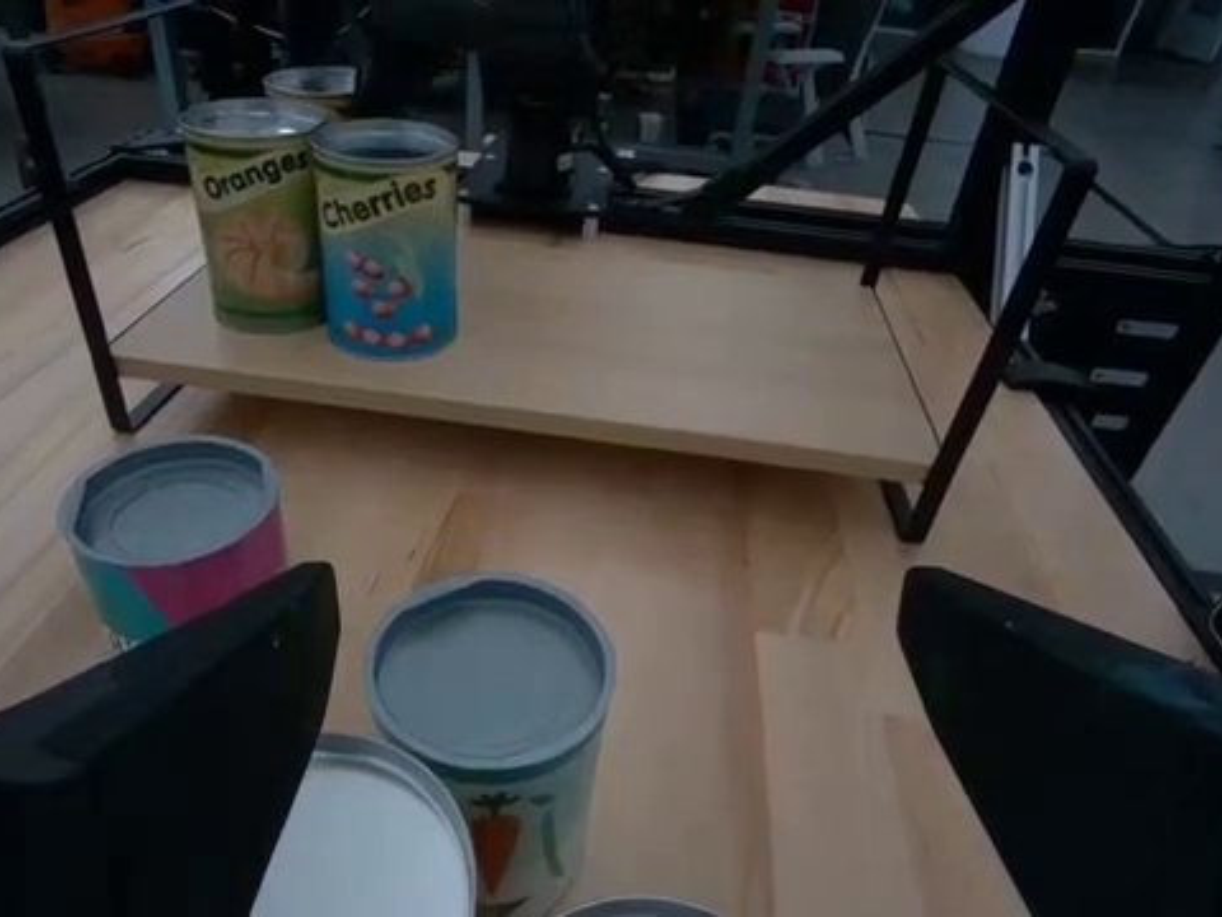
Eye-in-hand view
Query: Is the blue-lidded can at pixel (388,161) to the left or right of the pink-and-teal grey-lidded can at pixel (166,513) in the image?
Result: Right
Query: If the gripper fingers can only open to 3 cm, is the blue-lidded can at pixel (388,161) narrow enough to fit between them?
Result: No
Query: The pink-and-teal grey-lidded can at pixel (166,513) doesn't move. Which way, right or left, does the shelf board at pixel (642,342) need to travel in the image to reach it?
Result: Left
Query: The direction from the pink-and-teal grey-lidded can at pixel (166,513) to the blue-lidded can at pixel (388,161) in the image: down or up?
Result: Up
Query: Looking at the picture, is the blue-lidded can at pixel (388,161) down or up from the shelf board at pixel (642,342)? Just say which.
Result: Up
